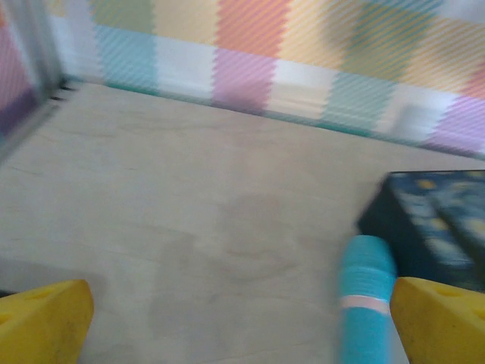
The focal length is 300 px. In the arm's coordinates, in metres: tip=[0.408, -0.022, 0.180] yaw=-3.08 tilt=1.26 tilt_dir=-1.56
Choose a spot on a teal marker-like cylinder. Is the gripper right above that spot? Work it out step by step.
Teal marker-like cylinder: pixel (367, 303)
Spot straight below the gripper: below the image
Offset right in the image ≈ 0.119 m
Offset up in the image ≈ 0.057 m
Image right, in the arm's axes = (cos(yaw), sin(yaw)) = (cos(-3.08), sin(-3.08)) = (-0.998, -0.062)
Image up, in the arm's axes = (-sin(yaw), cos(yaw)) = (0.062, -0.998)
Move = offset right × image right + offset up × image up = 0.119 × (-0.998, -0.062) + 0.057 × (0.062, -0.998) = (-0.115, -0.064) m
Target = tip + move = (0.408, -0.022) + (-0.115, -0.064) = (0.293, -0.086) m
Length of the move = √((-0.115)² + (-0.064)²) = 0.132 m
Lined up (within 0.02 m)? 0.132 ≥ 0.02, so no
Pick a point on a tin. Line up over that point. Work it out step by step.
Tin: pixel (432, 220)
Spot straight below the gripper: below the image
Offset right in the image ≈ 0.175 m
Offset up in the image ≈ 0.112 m
Image right, in the arm's axes = (cos(yaw), sin(yaw)) = (cos(-3.08), sin(-3.08)) = (-0.998, -0.062)
Image up, in the arm's axes = (-sin(yaw), cos(yaw)) = (0.062, -0.998)
Move = offset right × image right + offset up × image up = 0.175 × (-0.998, -0.062) + 0.112 × (0.062, -0.998) = (-0.168, -0.123) m
Target = tip + move = (0.408, -0.022) + (-0.168, -0.123) = (0.240, -0.145) m
Length of the move = √((-0.168)² + (-0.123)²) = 0.208 m
Lined up to begin with (within 0.02 m)? 0.208 ≥ 0.02, so no
